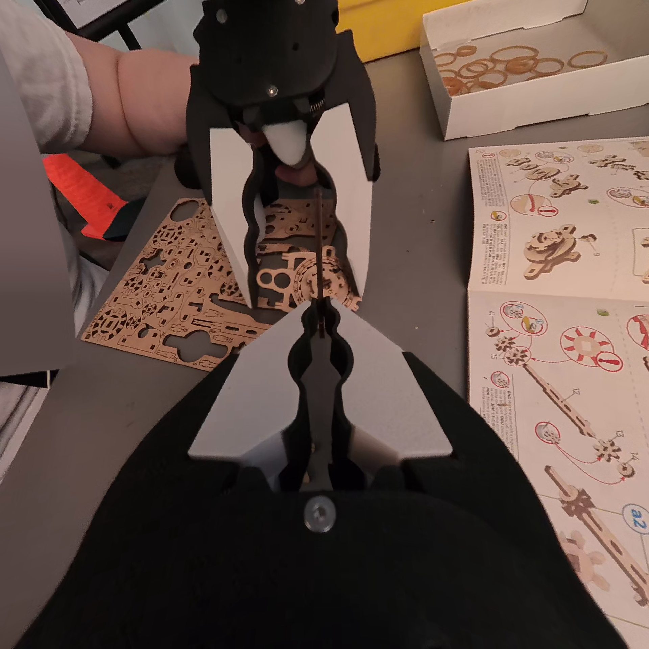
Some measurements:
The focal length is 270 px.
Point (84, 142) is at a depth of 30.2 cm.
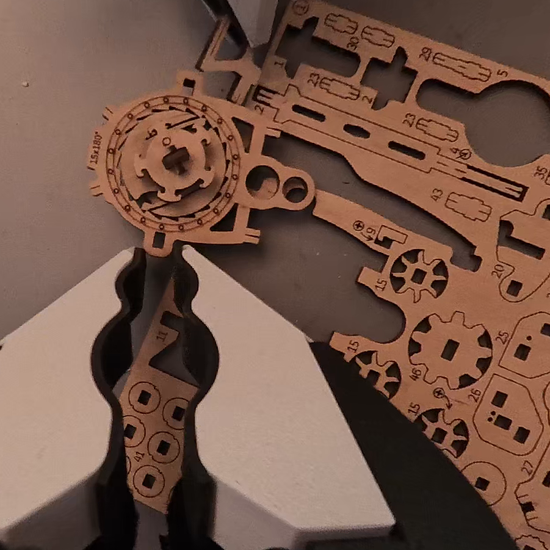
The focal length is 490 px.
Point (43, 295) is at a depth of 15.1 cm.
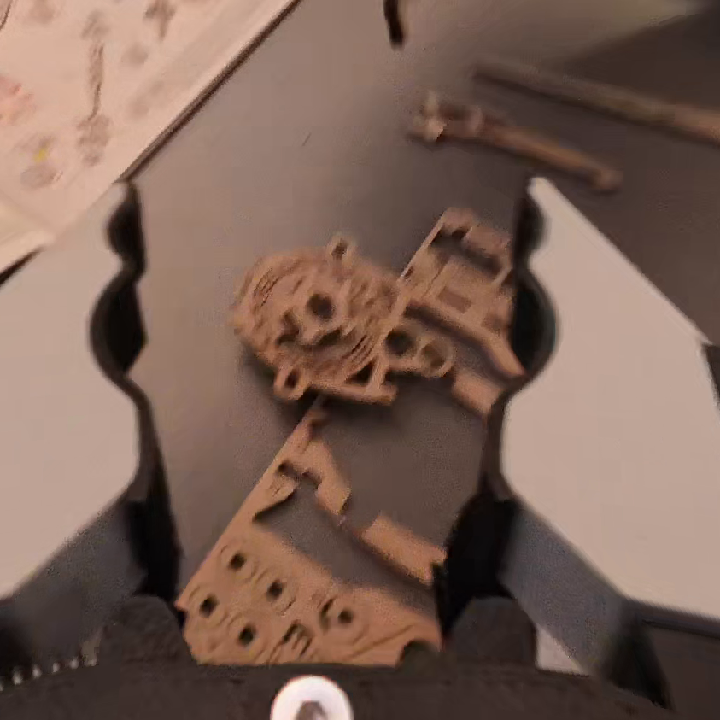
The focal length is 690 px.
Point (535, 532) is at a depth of 7.3 cm.
